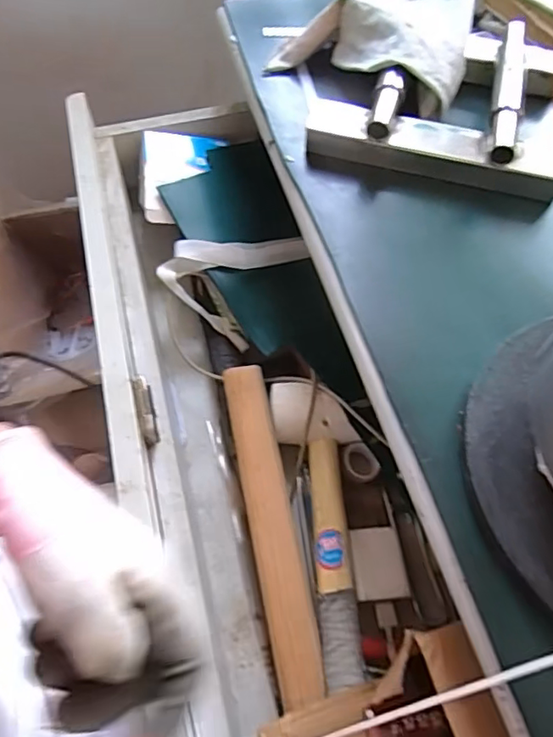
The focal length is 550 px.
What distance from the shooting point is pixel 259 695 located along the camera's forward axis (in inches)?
16.59

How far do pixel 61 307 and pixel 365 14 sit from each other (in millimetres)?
785

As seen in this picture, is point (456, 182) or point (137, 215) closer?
point (456, 182)

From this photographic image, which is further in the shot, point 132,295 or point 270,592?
point 132,295

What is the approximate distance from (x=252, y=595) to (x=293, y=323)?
0.237 m

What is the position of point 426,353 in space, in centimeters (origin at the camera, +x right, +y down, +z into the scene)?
(9.5, -1.1, 35.6)

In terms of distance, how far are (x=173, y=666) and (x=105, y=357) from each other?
217mm

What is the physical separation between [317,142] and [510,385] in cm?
23.7

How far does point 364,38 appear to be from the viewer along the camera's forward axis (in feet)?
1.467

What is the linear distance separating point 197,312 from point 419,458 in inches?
10.95

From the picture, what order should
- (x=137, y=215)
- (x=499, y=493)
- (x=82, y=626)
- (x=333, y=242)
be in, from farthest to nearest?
(x=137, y=215)
(x=333, y=242)
(x=499, y=493)
(x=82, y=626)

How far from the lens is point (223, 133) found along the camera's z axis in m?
0.590

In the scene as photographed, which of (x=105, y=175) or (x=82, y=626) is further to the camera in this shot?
(x=105, y=175)

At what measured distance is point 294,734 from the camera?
1.176 ft

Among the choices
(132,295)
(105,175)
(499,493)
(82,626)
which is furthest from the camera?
(105,175)

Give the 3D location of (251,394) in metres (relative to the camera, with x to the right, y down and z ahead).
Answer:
(-0.022, 0.019, 0.479)

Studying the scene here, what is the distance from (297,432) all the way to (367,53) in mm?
329

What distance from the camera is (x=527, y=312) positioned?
1.179 feet

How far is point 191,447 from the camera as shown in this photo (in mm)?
501

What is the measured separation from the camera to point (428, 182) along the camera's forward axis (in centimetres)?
42.5

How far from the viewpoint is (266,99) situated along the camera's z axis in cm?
47.8

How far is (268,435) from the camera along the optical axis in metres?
0.465

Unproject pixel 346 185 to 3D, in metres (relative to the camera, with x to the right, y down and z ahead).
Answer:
(0.056, -0.148, 0.429)
